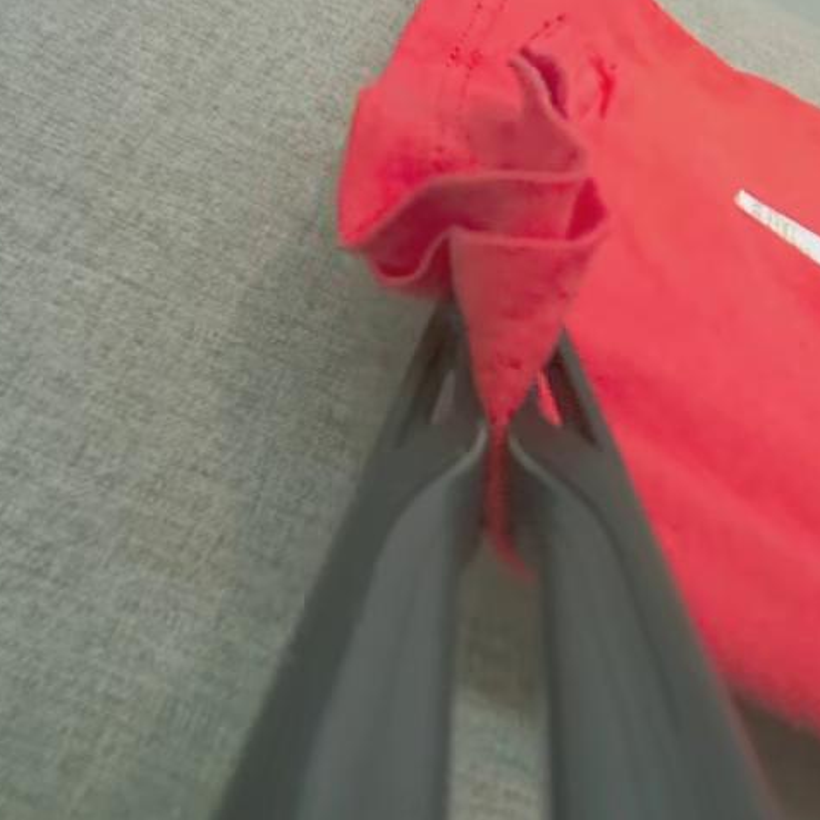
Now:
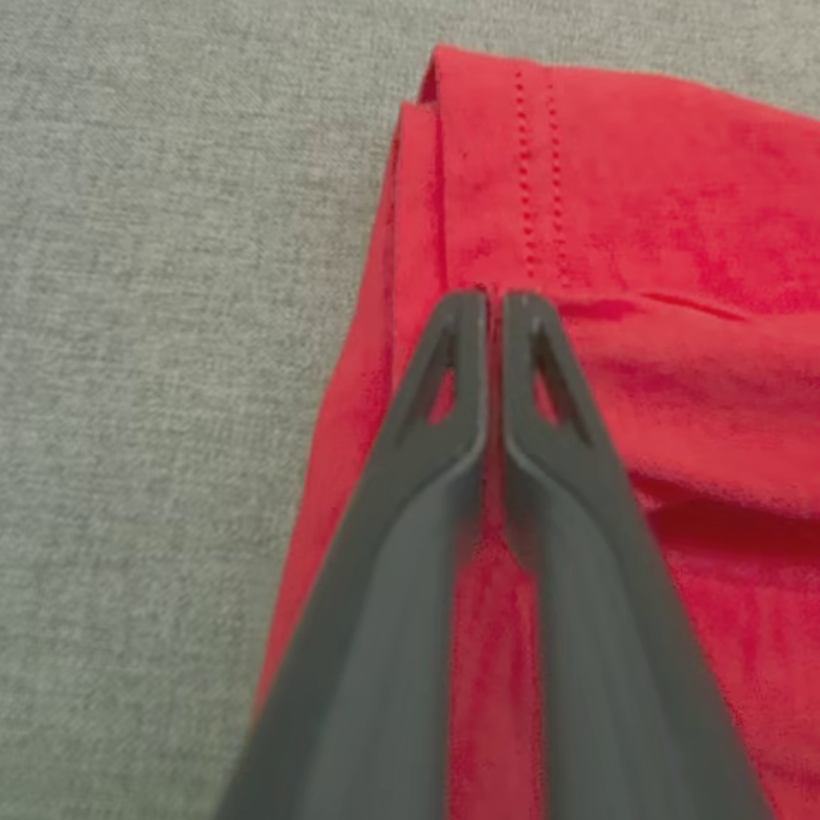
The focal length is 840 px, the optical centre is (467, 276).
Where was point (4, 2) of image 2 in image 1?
[68, 105]
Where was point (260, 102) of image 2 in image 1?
[304, 309]
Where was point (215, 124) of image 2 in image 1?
[252, 321]
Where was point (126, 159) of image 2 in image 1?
[147, 333]
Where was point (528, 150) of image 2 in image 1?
hidden
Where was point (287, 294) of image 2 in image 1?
[277, 551]
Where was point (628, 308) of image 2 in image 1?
hidden
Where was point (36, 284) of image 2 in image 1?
[7, 461]
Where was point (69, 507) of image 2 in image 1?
out of view
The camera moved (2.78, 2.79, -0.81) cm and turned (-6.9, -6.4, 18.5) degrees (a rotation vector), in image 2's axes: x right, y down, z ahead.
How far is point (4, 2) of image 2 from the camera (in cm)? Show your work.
Same point in image 1: (68, 105)
Lens distortion: small
Without the rotation = (68, 105) rotated by (6.9, 6.4, -18.5) degrees = (121, 129)
Parallax in y = 129 - 2 = 127 px
Pixels from centre = 129 - 276 = -147 px
Depth = (focal length * move down - pixels from centre * move ahead) / parallax = (840 * 2.79 - (-147) * (-0.81)) / 127 = (2343.6 - 119.07) / 127 = 2224.53 / 127 = 17.5 cm
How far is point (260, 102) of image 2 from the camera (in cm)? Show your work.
Same point in image 1: (304, 309)
Lens distortion: small
Without the rotation = (304, 309) rotated by (6.9, 6.4, -18.5) degrees = (401, 244)
Parallax in y = 244 - 102 = 142 px
Pixels from centre = 244 - 276 = -32 px
Depth = (focal length * move down - pixels from centre * move ahead) / parallax = (840 * 2.79 - (-32) * (-0.81)) / 142 = (2343.6 - 25.92) / 142 = 2317.68 / 142 = 16.3 cm
